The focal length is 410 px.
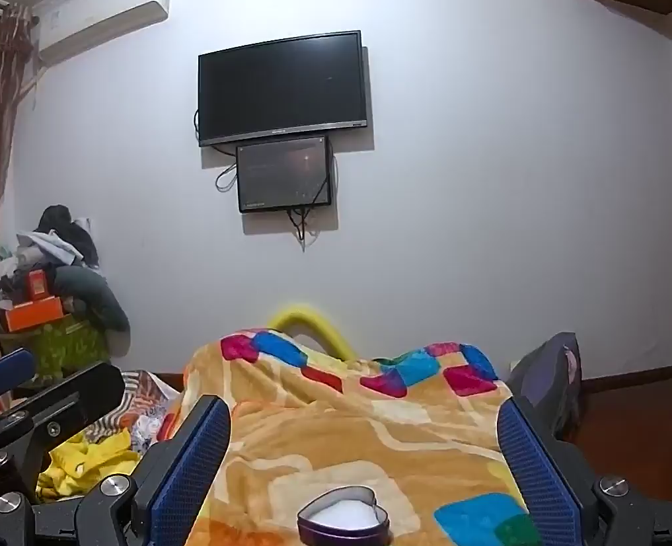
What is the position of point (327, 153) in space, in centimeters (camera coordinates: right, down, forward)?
(-3.8, -48.2, 159.7)

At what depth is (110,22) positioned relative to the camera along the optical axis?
1577mm

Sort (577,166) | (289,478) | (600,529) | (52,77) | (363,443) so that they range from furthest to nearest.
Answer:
(52,77) → (577,166) → (363,443) → (289,478) → (600,529)

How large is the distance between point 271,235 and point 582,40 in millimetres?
1744

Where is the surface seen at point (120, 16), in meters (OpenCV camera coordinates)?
(-1.100, -1.307, 1.551)

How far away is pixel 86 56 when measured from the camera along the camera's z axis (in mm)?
1707

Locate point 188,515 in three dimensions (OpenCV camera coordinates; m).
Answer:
(-0.038, 0.060, 0.085)

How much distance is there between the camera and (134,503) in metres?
0.073

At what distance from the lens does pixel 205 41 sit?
164.3 centimetres

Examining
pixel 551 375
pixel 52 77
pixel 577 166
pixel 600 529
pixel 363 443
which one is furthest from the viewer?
pixel 52 77

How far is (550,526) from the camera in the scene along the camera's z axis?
0.075 m

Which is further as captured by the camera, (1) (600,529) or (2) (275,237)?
(2) (275,237)

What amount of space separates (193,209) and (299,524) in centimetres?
160.5

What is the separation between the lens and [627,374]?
65.65 inches

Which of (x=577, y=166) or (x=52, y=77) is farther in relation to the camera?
(x=52, y=77)

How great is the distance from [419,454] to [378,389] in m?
0.438

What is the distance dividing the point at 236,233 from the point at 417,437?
1.369 metres

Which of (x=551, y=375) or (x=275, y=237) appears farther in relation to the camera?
(x=275, y=237)

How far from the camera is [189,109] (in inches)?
66.83

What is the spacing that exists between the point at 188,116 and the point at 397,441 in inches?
66.18

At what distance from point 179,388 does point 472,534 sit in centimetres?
105.2

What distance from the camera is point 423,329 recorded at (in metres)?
1.737

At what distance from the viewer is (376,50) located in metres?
1.577
